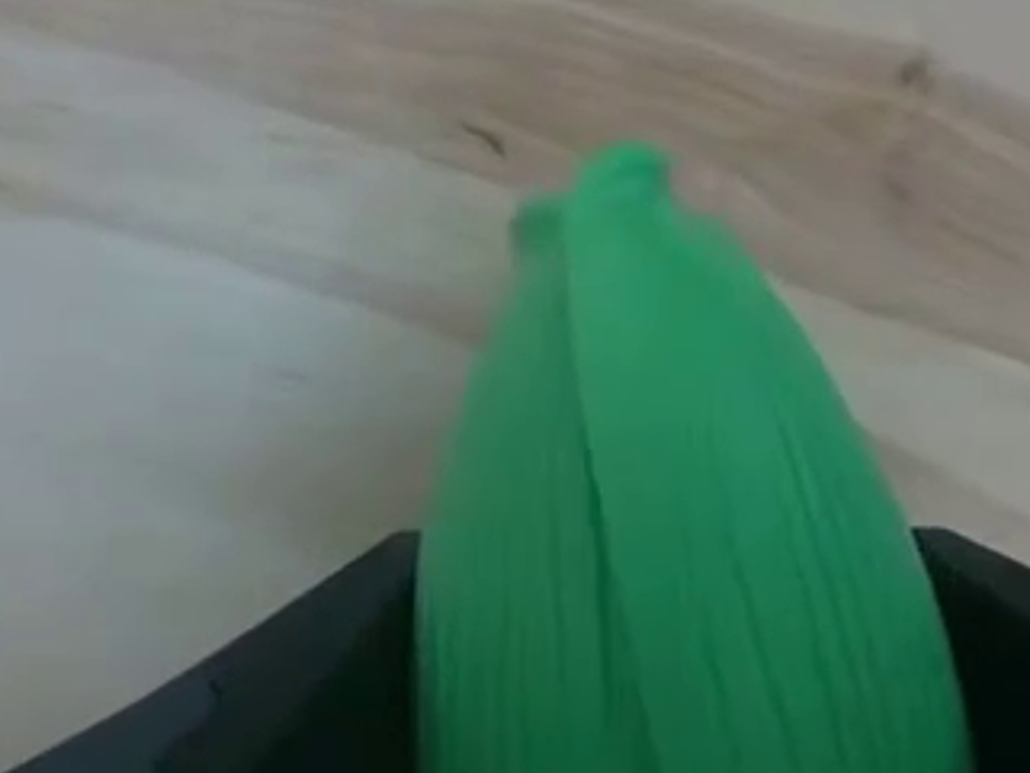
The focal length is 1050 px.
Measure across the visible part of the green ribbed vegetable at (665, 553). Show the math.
Real span ≈ 4.1 cm
Edges: (418, 553), (916, 553)
Span in the image = 916 - 418 = 498 px
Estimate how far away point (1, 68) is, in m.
0.107
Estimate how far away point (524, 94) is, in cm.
11.7
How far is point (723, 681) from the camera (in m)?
0.074
